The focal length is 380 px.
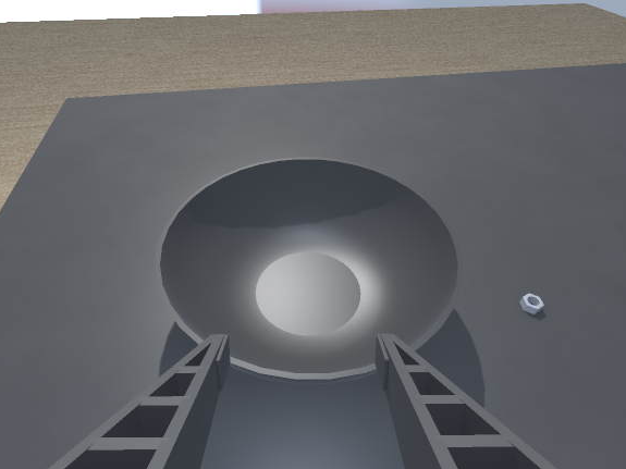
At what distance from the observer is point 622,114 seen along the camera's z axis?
532 millimetres

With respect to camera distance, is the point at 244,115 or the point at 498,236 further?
the point at 244,115

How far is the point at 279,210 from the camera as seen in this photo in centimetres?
32.8

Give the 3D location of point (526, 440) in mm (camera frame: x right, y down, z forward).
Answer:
(123, 118, 220)

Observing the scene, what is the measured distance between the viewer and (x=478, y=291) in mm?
299

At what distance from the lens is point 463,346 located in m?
0.263

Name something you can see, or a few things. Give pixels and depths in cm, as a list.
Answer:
- nut (532, 300): 28.9 cm

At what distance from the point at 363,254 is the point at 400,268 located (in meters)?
0.036

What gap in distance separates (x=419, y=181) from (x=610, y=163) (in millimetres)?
231

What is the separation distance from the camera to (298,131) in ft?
1.563

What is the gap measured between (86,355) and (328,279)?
0.175 m

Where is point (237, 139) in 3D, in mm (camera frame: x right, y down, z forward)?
(-90, -114, 457)

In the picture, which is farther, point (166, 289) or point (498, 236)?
point (498, 236)

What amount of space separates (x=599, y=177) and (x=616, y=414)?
28.2cm

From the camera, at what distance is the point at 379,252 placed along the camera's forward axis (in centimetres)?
30.7

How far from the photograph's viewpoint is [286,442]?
215mm

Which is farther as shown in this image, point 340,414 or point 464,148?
point 464,148

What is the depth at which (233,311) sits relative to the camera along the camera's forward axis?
0.877 feet
